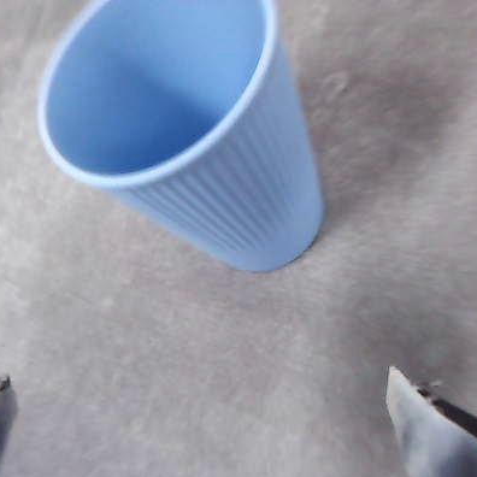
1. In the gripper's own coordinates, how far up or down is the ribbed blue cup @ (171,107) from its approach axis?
60 millimeters up
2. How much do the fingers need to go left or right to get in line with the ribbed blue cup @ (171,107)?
14 millimeters left
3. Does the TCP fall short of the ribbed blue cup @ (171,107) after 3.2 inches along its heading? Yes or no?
Yes
